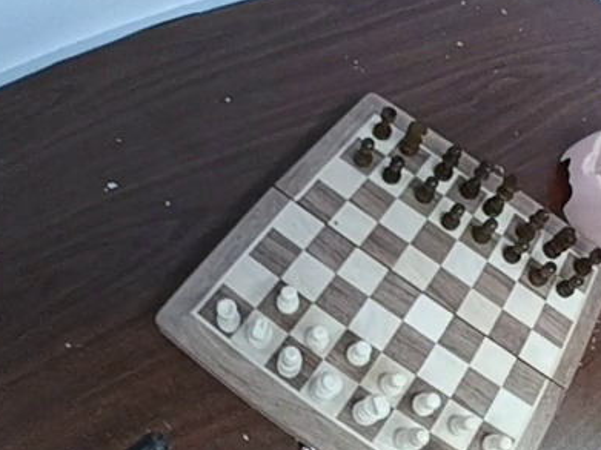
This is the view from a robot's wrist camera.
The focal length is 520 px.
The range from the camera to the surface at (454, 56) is 21.6 inches.
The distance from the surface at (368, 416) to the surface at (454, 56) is 16.1 inches.
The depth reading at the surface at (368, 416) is 13.3 inches.
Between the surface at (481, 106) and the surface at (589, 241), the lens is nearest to the surface at (589, 241).
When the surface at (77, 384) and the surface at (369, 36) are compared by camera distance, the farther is the surface at (369, 36).
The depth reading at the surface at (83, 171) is 17.4 inches.
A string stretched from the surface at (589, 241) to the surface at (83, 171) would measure 18.4 inches.
